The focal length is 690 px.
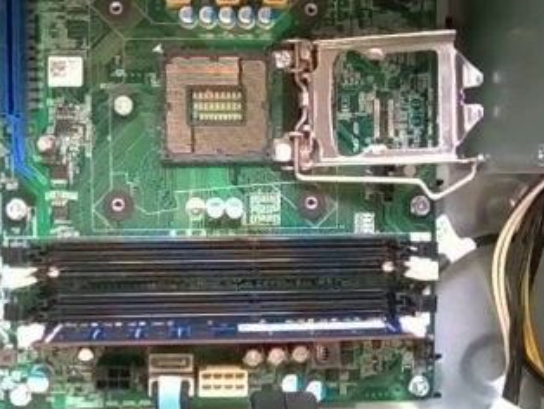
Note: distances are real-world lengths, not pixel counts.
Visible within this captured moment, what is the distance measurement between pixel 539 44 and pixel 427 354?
0.128 m

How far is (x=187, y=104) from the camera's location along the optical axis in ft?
0.861

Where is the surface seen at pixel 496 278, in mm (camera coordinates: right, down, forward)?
(90, 30, 281)

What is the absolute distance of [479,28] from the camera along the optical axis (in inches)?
9.96

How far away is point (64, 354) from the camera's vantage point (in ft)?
0.865

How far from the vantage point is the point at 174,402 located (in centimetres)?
25.0

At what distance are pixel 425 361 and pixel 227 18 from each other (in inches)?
6.13

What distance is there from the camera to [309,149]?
26.5cm

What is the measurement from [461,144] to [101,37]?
0.468 ft

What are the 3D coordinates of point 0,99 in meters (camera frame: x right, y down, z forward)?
(-0.100, -0.039, 0.247)

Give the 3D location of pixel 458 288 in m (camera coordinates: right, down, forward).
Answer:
(0.077, 0.035, 0.288)

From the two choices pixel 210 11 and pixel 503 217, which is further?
pixel 503 217

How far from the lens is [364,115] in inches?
10.66

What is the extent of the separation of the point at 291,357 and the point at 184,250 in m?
0.058

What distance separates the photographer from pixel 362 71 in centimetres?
27.0

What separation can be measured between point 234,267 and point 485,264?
0.106 metres

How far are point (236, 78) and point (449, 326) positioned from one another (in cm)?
13.5

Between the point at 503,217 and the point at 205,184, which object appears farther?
the point at 503,217

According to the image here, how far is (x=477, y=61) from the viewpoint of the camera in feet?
0.836

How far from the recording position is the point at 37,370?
25.9 cm

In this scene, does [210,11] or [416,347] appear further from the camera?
[416,347]
